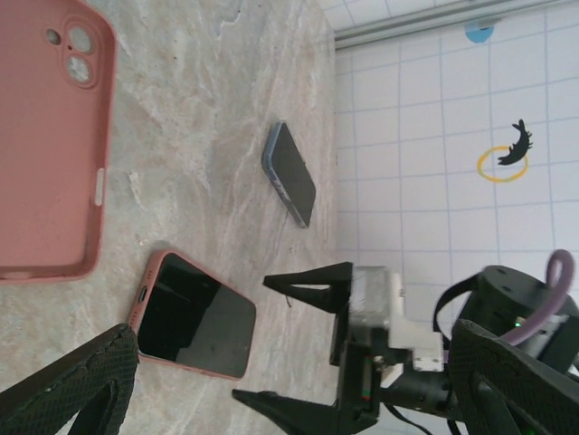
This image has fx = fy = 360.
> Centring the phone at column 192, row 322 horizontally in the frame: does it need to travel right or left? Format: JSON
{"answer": "right"}
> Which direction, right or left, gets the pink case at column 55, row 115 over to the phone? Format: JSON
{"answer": "right"}
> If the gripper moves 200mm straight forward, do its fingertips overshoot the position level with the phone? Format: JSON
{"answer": true}
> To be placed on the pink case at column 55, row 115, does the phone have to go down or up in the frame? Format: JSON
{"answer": "up"}
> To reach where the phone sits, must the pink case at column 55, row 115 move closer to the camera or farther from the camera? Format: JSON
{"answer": "farther"}
